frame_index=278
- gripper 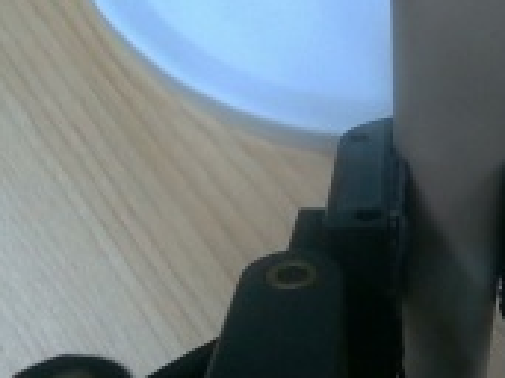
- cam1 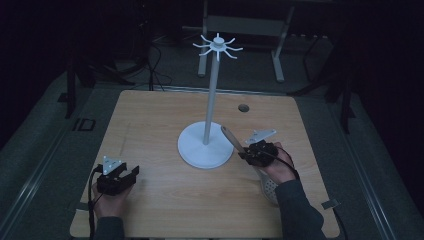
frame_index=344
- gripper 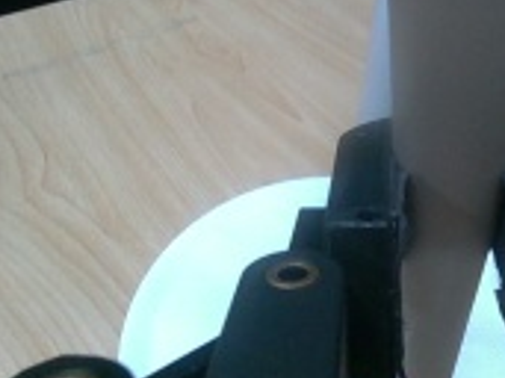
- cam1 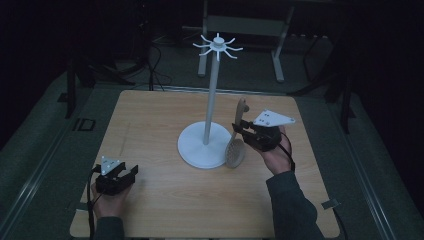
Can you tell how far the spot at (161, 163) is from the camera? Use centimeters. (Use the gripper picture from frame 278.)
19.5 cm
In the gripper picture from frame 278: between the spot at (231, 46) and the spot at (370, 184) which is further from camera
The spot at (231, 46)
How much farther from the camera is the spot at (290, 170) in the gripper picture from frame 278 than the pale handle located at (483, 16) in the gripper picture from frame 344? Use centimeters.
12.4 cm
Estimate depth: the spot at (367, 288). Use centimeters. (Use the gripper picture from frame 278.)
7.7 cm
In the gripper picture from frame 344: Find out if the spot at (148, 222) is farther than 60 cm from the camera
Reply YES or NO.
NO
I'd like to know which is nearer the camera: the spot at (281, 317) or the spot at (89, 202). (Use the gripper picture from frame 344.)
The spot at (281, 317)
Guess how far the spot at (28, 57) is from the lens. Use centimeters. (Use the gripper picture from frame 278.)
21.0 cm
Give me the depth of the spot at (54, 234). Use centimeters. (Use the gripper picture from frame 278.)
19.1 cm
